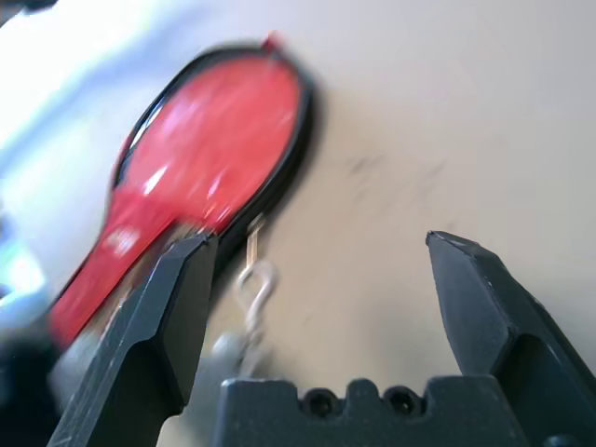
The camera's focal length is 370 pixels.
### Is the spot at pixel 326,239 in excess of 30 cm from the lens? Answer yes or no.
No

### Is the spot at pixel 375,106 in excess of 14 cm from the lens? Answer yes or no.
Yes

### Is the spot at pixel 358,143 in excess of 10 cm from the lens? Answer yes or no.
Yes

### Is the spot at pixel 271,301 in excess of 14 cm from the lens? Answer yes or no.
Yes

